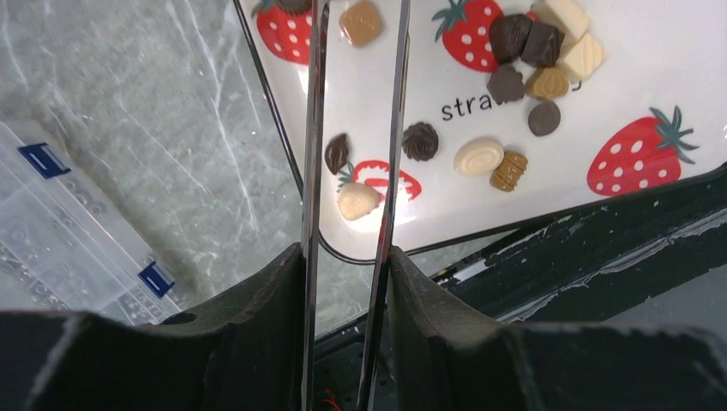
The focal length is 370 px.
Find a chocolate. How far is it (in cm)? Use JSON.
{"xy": [541, 53], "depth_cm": 25.0}
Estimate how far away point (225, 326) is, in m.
0.067
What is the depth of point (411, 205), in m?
0.310
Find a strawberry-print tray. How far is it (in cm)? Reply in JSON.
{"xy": [637, 141], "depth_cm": 29.2}
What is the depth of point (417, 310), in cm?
8.1
